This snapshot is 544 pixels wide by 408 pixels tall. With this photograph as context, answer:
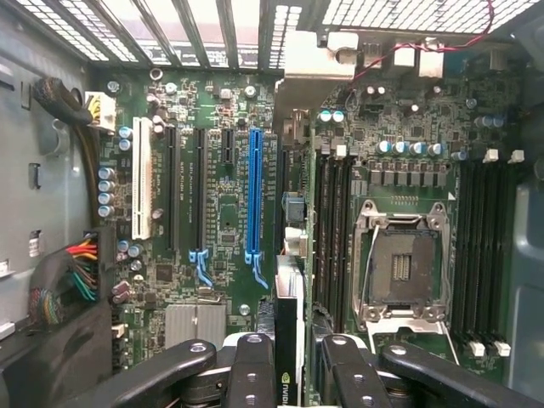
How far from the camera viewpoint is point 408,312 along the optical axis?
25.7cm

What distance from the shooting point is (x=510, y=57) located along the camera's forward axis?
0.785 feet

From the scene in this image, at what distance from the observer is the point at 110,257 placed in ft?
0.780

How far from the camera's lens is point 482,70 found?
0.243 m

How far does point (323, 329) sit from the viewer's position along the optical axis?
125 mm

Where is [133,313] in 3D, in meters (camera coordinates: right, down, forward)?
(-0.104, 0.080, 0.253)

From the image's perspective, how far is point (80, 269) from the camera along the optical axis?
0.694 ft

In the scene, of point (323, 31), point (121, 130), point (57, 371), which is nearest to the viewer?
point (57, 371)

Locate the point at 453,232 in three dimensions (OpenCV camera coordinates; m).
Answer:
(0.144, 0.019, 0.262)

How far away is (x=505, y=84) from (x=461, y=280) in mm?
156

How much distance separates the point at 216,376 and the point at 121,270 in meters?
0.185

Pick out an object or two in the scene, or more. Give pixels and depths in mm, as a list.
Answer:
- motherboard (221, 212): 253 mm
- gpu (290, 315): 122 mm

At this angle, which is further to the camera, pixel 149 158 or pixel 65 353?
pixel 149 158

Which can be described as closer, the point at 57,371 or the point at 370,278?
the point at 57,371

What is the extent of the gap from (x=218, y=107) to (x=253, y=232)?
9.6 centimetres

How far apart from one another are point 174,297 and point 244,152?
12.2 centimetres

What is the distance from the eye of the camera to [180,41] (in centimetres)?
19.9

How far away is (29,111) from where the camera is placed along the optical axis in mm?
182
